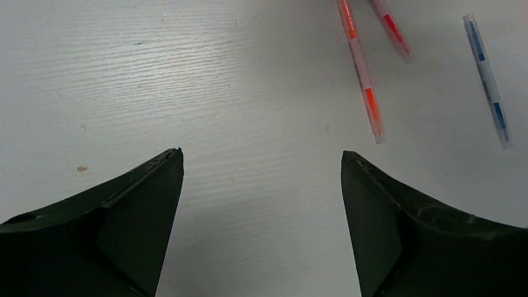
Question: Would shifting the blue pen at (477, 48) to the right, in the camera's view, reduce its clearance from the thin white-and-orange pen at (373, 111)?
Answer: no

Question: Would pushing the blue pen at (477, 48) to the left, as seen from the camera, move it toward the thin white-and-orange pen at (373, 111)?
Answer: yes

